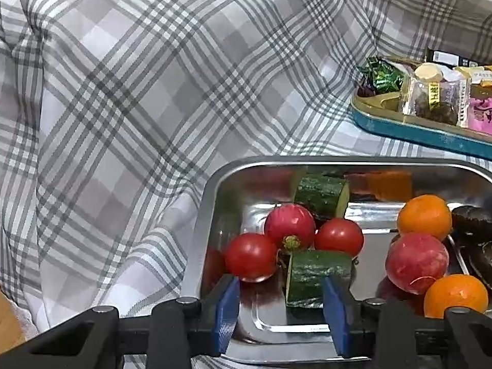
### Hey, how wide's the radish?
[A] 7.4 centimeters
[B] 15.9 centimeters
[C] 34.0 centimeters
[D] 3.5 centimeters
D

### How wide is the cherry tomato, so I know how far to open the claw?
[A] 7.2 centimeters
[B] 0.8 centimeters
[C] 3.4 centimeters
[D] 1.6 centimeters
C

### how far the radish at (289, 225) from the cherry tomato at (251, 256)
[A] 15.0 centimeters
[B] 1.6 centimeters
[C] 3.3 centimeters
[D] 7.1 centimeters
C

